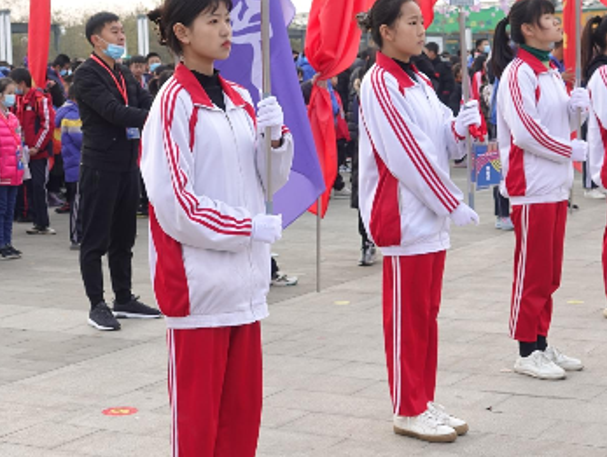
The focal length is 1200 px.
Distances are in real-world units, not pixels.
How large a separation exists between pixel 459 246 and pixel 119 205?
453 centimetres

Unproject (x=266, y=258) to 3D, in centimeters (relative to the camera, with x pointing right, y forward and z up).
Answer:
(-13, 418, -10)

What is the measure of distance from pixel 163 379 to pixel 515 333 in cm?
189

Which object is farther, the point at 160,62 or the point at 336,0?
the point at 160,62

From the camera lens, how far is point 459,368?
22.0ft

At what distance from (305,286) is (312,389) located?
329 cm

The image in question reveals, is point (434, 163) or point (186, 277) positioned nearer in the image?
point (186, 277)

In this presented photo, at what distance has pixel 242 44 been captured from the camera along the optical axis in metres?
8.49

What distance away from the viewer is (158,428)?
5.60 meters

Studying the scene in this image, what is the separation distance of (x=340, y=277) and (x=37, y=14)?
19.9 ft

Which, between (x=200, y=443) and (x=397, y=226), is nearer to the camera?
(x=200, y=443)

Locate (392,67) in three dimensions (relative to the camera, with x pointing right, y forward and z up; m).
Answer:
(0.39, 5.26, 0.71)

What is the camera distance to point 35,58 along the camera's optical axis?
1354cm

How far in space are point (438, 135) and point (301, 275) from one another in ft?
16.0

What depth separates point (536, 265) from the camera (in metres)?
6.30

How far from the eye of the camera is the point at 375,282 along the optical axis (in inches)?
378

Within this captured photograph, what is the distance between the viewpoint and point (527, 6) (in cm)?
629

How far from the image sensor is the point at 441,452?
17.2 ft

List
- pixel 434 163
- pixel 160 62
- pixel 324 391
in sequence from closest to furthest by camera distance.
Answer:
pixel 434 163 < pixel 324 391 < pixel 160 62

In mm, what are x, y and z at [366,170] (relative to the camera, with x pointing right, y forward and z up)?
(283, 5431, 262)

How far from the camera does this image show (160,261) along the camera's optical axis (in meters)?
4.07

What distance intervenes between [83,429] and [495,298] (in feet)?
13.2

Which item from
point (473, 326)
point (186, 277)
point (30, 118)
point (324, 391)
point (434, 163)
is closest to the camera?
point (186, 277)
